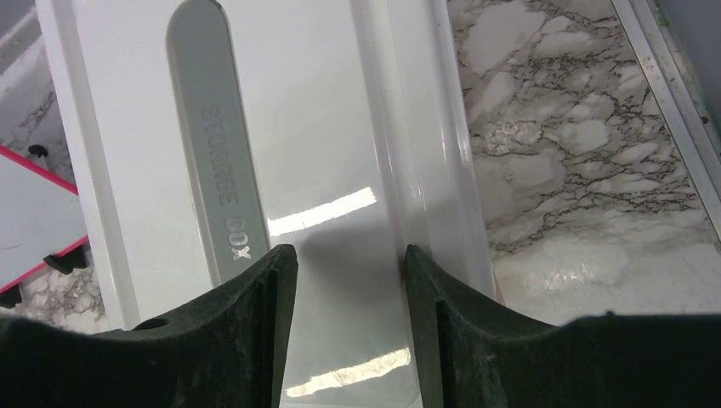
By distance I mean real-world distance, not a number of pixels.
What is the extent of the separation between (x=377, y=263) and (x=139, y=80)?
0.494 feet

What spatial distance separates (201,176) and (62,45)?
0.357 feet

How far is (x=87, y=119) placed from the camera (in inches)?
7.71

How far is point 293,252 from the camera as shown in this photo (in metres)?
0.138

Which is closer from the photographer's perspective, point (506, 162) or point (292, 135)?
point (292, 135)

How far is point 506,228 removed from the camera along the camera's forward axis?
283mm

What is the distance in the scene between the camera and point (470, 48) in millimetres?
277

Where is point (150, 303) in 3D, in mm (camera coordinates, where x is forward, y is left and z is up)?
(198, 115, -53)

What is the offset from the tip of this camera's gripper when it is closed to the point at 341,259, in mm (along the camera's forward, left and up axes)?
(9, 4, -4)

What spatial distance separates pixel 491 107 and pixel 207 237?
21.8 cm

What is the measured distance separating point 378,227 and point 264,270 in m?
0.056

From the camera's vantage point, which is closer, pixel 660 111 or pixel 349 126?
pixel 349 126

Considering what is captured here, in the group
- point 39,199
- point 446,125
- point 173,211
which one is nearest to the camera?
point 446,125

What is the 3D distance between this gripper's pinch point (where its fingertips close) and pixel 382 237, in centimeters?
1.5

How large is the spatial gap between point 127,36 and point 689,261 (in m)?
0.365

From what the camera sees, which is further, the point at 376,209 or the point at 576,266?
the point at 576,266

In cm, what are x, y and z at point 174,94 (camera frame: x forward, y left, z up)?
(17.9, 9.2, 5.4)

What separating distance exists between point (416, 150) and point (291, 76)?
0.063 m

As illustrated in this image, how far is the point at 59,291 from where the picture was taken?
0.487 meters

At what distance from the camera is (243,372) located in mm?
82

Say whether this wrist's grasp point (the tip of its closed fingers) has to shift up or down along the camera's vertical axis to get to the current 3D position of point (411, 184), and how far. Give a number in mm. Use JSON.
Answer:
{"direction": "up", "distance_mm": 28}

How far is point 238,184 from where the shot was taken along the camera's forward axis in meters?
0.171

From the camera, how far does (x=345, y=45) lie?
0.149 meters

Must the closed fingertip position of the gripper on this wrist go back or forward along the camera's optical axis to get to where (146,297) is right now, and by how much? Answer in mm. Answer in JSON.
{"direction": "forward", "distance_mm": 50}

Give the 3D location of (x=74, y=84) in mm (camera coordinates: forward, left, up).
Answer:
(195, 154, 65)

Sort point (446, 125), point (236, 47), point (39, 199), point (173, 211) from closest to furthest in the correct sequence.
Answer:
point (446, 125) < point (236, 47) < point (173, 211) < point (39, 199)

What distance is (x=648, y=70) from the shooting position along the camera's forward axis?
0.243 metres
